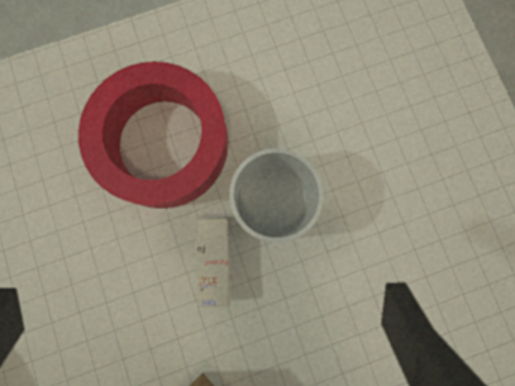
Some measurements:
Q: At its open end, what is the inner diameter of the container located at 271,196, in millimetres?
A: 60
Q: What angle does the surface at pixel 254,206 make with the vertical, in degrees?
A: 90
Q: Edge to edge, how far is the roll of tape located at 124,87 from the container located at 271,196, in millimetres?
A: 17
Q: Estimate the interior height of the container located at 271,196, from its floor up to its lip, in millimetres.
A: 62
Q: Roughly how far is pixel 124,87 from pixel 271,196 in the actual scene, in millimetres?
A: 148
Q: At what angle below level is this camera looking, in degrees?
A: 84
